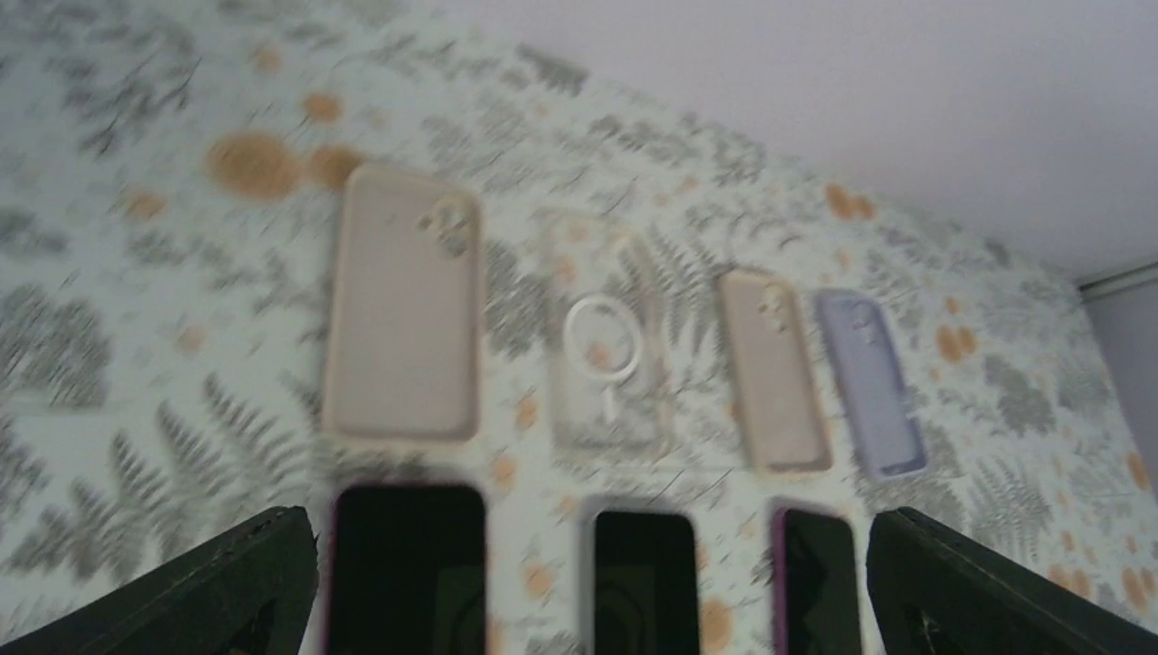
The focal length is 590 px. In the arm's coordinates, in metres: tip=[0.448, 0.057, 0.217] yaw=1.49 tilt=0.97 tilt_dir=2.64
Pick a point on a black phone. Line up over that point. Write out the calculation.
Black phone: at (645, 603)
Where the gripper would land: (360, 571)
Offset right in the image ≈ 0.150 m
Offset up in the image ≈ -0.015 m
Image right, in the arm's axes = (cos(yaw), sin(yaw)) = (cos(1.49), sin(1.49)) = (0.081, 0.997)
Image up, in the arm's axes = (-sin(yaw), cos(yaw)) = (-0.997, 0.081)
Move = offset right × image right + offset up × image up = 0.150 × (0.081, 0.997) + (-0.015) × (-0.997, 0.081) = (0.027, 0.148) m
New position = tip + move = (0.448, 0.057) + (0.027, 0.148) = (0.475, 0.205) m
Distance to move = √(0.027² + 0.148²) = 0.150 m
Already lined up (within 0.02 m)? 0.150 ≥ 0.02, so no
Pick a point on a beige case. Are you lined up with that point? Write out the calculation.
Beige case: at (407, 280)
Where the gripper would land: (360, 571)
Offset right in the image ≈ 0.004 m
Offset up in the image ≈ 0.144 m
Image right, in the arm's axes = (cos(yaw), sin(yaw)) = (cos(1.49), sin(1.49)) = (0.081, 0.997)
Image up, in the arm's axes = (-sin(yaw), cos(yaw)) = (-0.997, 0.081)
Move = offset right × image right + offset up × image up = 0.004 × (0.081, 0.997) + 0.144 × (-0.997, 0.081) = (-0.143, 0.016) m
New position = tip + move = (0.448, 0.057) + (-0.143, 0.016) = (0.305, 0.073) m
Distance to move = √((-0.143)² + 0.016²) = 0.144 m
Lined up (within 0.02 m)? 0.144 ≥ 0.02, so no
